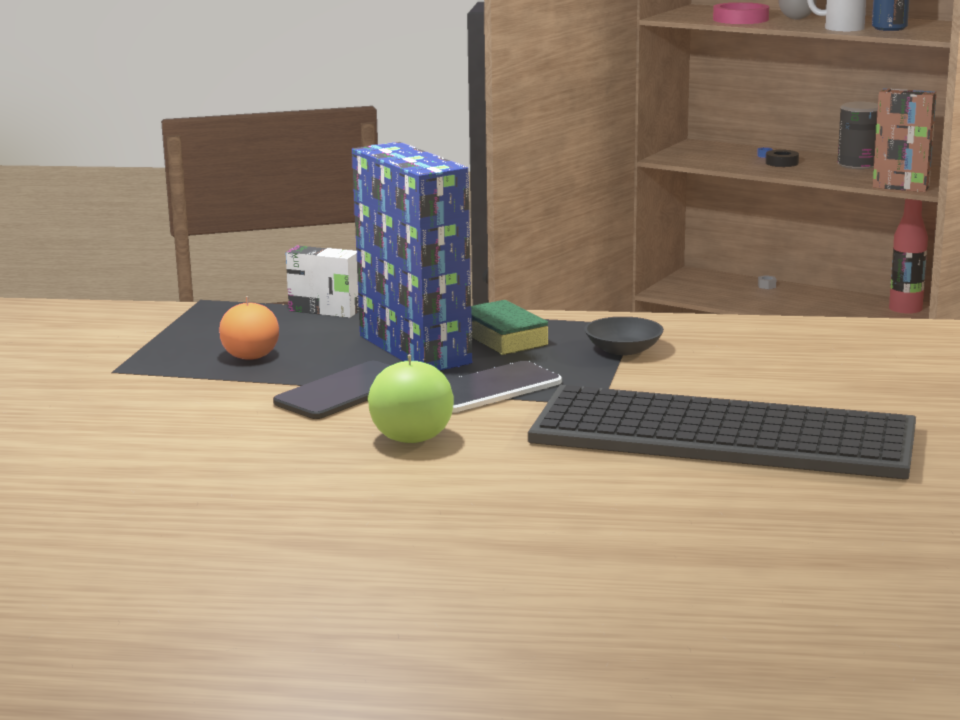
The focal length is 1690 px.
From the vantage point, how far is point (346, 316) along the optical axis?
199.6cm

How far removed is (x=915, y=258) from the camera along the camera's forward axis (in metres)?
3.048

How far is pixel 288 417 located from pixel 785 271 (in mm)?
1772

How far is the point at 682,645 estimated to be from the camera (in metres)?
1.260

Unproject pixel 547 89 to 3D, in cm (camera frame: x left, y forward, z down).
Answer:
(-11.5, 287.2, -46.1)

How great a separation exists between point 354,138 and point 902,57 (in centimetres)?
106.0

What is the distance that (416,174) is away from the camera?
1.741 metres

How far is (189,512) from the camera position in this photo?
4.904 ft

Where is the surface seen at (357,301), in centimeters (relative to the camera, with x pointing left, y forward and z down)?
(14.6, 200.9, -7.0)

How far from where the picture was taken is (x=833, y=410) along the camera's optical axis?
1.650m

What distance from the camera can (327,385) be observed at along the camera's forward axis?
176.2 cm

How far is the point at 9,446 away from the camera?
5.394ft

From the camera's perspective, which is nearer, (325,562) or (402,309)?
(325,562)

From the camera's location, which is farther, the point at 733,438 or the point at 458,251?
the point at 458,251

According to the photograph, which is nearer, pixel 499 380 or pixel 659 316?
pixel 499 380

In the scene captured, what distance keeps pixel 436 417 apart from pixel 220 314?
0.503m

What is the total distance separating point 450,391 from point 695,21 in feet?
5.171
